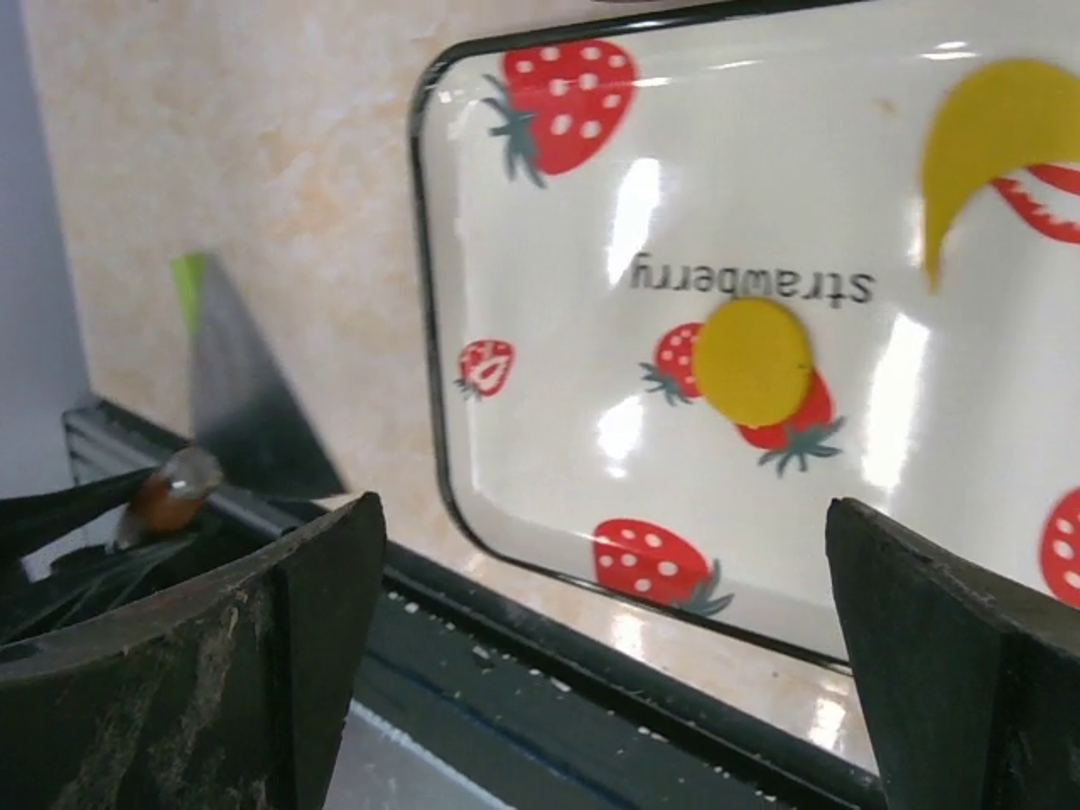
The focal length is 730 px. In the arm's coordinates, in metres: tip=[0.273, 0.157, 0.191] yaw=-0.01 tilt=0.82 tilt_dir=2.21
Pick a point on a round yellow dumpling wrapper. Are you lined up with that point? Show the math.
Round yellow dumpling wrapper: at (751, 346)
Going straight down, the gripper lands at: (847, 374)
Gap right in the picture ≈ -0.040 m
Gap up in the picture ≈ 0.008 m
Picture right, in the arm's axes = (cos(yaw), sin(yaw)) = (cos(-0.01), sin(-0.01)) = (1.000, -0.010)
Picture up, in the arm's axes = (-sin(yaw), cos(yaw)) = (0.010, 1.000)
Move = gap right * picture right + gap up * picture up = -0.040 * (1.000, -0.010) + 0.008 * (0.010, 1.000) = (-0.040, 0.008) m
Goal = tip + move = (0.273, 0.157) + (-0.040, 0.008) = (0.233, 0.165) m
Length of the move = sqrt((-0.040)^2 + 0.008^2) = 0.041 m
Lined up (within 0.02 m)? 0.041 >= 0.02, so no
